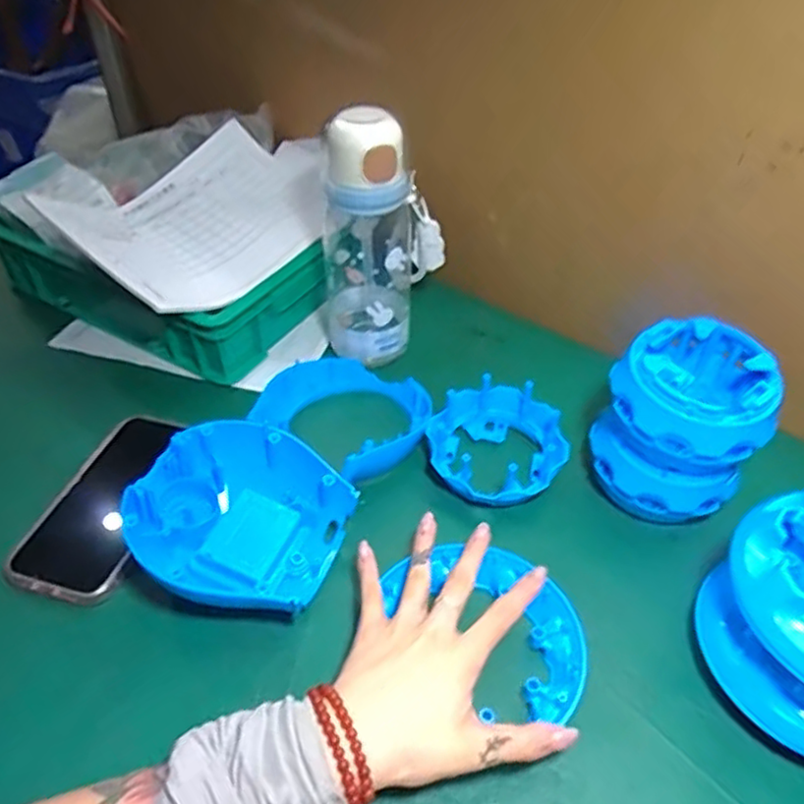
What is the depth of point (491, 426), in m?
0.49
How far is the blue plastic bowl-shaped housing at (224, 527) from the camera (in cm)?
45.5
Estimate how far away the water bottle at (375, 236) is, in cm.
57.0
